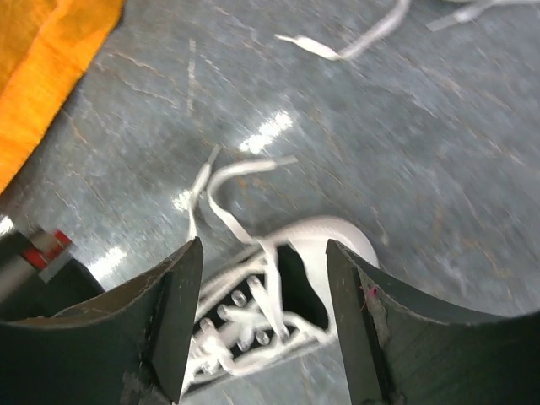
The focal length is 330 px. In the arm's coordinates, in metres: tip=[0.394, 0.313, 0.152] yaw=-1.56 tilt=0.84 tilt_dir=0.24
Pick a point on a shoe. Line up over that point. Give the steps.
Shoe: at (265, 311)
Spot straight below the gripper: (300, 222)
Error right in the image ≈ -0.022 m
Error up in the image ≈ -0.063 m
Image right, in the arm's axes = (cos(yaw), sin(yaw)) = (cos(-1.56), sin(-1.56)) = (0.011, -1.000)
Image up, in the arm's axes = (-sin(yaw), cos(yaw)) = (1.000, 0.011)
Move = error right · image right + error up · image up = -0.022 · (0.011, -1.000) + (-0.063) · (1.000, 0.011) = (-0.063, 0.021) m
Target = tip + move = (0.394, 0.313) + (-0.063, 0.021) = (0.331, 0.334) m
Length of the move = √((-0.063)² + 0.021²) = 0.066 m
Lined up already (within 0.02 m)? 0.066 ≥ 0.02, so no
